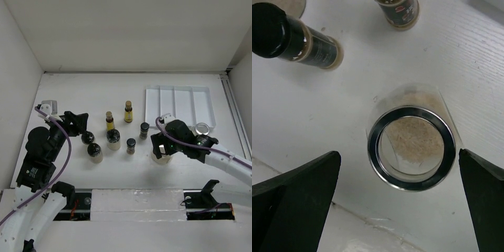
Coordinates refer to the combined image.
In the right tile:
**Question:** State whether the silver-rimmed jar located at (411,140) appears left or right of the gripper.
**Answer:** Pretty sure it's right.

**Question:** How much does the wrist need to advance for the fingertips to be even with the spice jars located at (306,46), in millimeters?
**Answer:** Around 97 millimeters to go.

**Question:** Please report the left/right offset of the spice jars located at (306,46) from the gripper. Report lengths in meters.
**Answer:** I'd say 0.086 meters to the left.

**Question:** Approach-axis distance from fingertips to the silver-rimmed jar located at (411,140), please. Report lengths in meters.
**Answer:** Around 0.068 meters forward.

